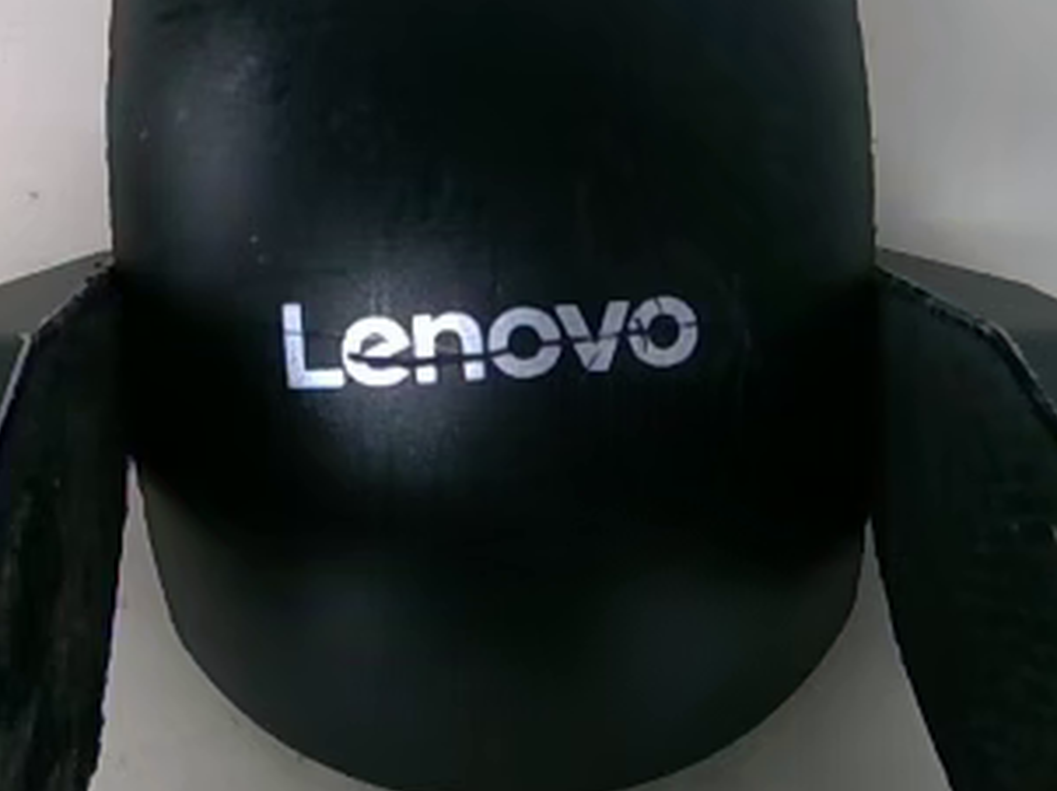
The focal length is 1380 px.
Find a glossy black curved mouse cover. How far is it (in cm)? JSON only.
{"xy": [491, 96], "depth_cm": 9.0}
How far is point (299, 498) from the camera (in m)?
0.089
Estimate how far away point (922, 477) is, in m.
0.088
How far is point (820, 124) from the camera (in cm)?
9.5
